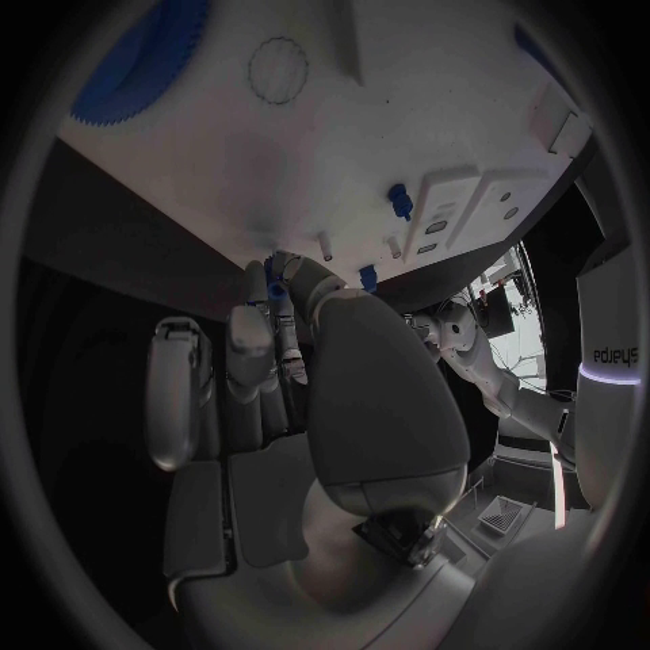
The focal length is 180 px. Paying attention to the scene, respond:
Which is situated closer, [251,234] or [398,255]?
[251,234]

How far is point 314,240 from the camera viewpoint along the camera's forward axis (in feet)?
0.479

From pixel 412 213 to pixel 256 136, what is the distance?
13.4cm

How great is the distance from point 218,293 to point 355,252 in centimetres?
15.0

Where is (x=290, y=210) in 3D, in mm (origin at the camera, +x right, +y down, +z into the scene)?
(-20, -61, 110)

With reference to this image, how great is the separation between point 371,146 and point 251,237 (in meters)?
0.094

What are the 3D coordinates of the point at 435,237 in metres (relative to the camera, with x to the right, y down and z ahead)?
(0.125, -0.076, 0.166)

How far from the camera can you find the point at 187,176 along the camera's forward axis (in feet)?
0.214

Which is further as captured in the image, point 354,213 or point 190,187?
point 354,213

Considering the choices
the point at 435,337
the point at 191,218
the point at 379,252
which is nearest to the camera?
the point at 191,218

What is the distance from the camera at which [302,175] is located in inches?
3.52

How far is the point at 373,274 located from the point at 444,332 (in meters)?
0.242

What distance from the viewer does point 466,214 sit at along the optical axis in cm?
13.8

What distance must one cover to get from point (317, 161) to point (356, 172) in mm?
27

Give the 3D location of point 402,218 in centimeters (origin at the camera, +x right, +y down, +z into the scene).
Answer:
(7.4, -7.6, 14.3)

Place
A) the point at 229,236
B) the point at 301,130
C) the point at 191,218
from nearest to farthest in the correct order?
the point at 301,130, the point at 191,218, the point at 229,236

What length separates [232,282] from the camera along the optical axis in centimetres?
16.9

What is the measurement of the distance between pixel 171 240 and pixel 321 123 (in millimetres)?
112

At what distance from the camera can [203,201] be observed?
82mm

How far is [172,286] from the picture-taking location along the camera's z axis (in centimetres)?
13.8

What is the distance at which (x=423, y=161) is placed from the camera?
9.0 centimetres

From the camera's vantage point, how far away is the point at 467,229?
0.539ft

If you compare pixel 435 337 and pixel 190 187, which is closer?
pixel 190 187
